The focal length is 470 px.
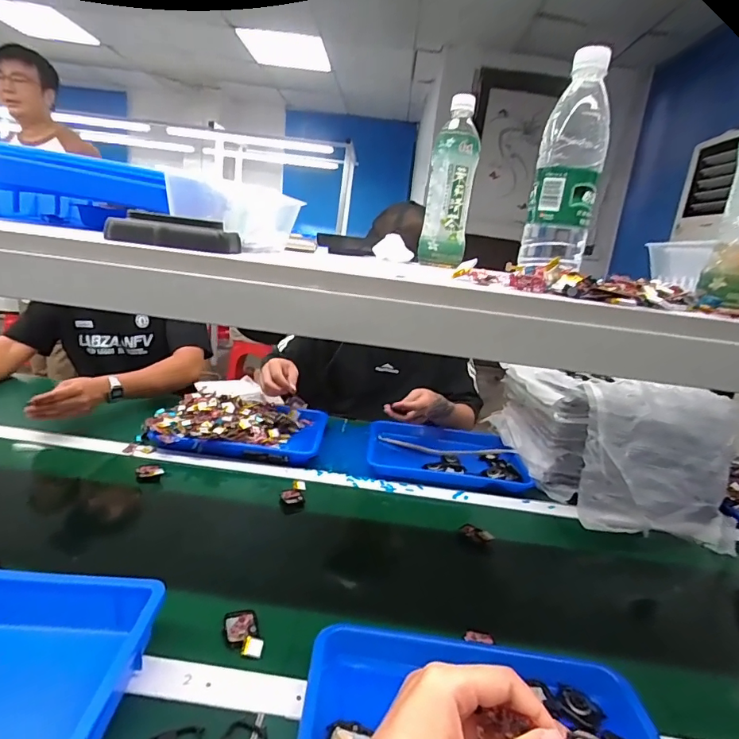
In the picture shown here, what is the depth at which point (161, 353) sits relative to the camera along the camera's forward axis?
1210mm

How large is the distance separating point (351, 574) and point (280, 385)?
580 mm

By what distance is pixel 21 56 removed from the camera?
1522 millimetres

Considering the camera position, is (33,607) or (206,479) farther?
(206,479)

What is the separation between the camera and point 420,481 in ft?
2.804

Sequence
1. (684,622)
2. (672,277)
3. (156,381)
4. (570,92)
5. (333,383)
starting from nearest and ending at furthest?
(570,92), (672,277), (684,622), (156,381), (333,383)

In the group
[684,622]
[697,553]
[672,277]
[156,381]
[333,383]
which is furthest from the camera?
[333,383]

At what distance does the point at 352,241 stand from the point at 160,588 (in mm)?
483

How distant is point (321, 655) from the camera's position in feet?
1.482

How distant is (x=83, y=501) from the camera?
127.2 cm

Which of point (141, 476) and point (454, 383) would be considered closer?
point (141, 476)

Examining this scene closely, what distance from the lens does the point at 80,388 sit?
890 mm

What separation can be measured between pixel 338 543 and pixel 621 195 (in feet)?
5.553

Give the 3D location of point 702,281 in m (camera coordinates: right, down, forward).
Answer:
(0.304, -0.080, 0.430)

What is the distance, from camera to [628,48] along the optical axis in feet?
6.107

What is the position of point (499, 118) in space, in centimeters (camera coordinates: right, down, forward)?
(60.3, -116.4, 218.7)

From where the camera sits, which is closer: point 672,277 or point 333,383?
point 672,277

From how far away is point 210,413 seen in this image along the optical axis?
3.046ft

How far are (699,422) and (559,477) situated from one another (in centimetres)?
23.2

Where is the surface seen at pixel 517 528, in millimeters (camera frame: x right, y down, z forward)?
(254, 273, 808)

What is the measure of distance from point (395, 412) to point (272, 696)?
21.13 inches

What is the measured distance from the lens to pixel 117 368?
4.078 ft

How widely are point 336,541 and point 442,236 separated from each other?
88.5 cm
